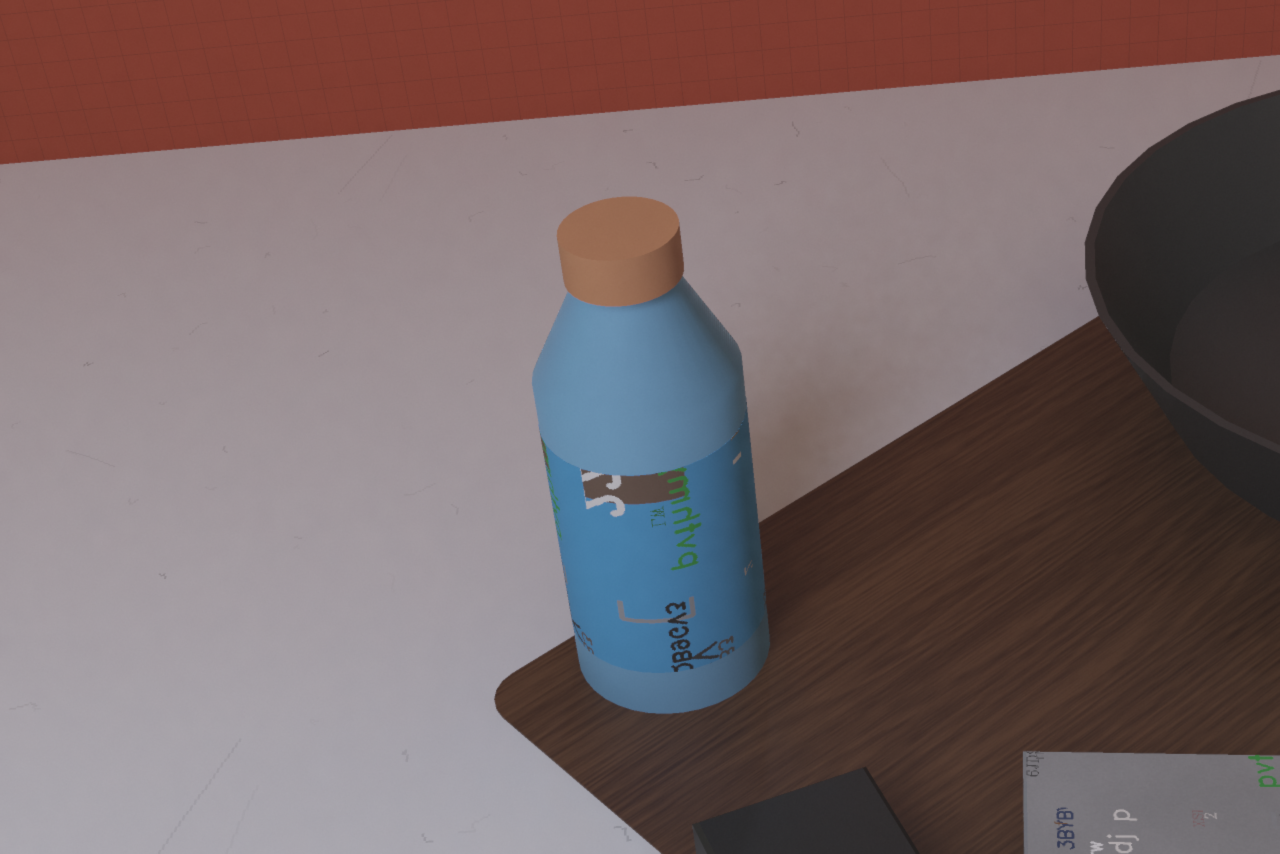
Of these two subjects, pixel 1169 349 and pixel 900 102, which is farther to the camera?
pixel 900 102

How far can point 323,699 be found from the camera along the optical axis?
0.599m

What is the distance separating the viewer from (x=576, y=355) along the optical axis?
0.525 m

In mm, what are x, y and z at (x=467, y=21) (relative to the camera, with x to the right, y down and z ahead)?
(-85, -200, 1053)

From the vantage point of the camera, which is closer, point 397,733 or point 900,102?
point 397,733

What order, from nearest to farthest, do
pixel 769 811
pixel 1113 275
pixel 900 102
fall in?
pixel 769 811 → pixel 1113 275 → pixel 900 102

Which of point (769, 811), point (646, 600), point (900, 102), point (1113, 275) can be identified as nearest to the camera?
point (769, 811)

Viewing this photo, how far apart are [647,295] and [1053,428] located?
7.72 inches

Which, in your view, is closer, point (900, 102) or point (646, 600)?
point (646, 600)

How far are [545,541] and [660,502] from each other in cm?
11.6

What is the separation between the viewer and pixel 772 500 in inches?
25.55

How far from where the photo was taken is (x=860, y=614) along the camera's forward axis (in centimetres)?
60.2

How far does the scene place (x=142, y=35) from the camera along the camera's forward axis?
1.062m

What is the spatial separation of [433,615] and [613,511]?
10.5 centimetres

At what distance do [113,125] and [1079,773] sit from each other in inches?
28.94

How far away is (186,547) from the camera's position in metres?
0.662

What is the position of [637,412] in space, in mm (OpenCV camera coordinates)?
(-1, -4, 522)

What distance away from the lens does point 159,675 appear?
0.615 m

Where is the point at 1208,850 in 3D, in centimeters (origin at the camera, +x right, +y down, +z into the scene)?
(12.8, 9.5, 48.1)

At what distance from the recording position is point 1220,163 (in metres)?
0.716

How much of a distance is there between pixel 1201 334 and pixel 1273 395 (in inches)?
1.53

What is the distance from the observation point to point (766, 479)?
2.158ft

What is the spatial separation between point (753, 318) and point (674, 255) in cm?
21.7
